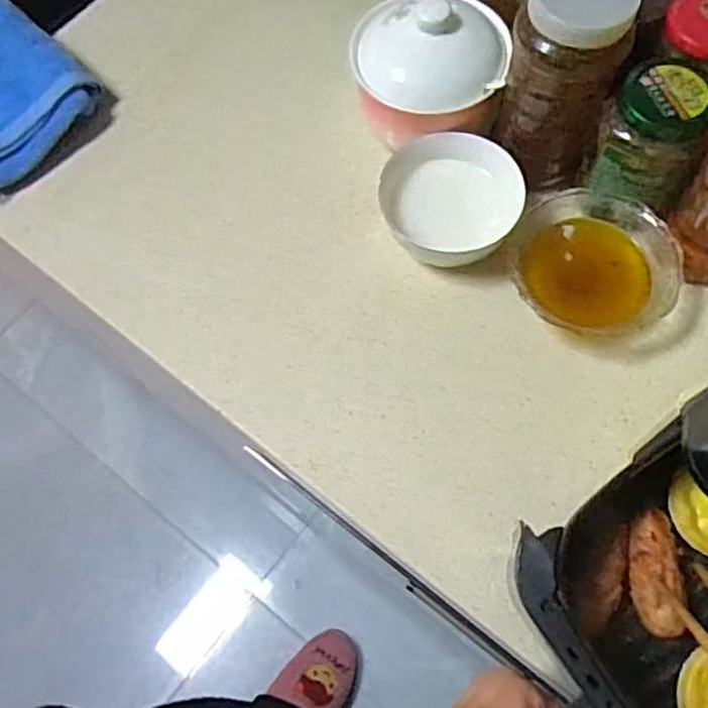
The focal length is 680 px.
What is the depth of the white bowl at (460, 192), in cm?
54.7
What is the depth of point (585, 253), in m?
0.51
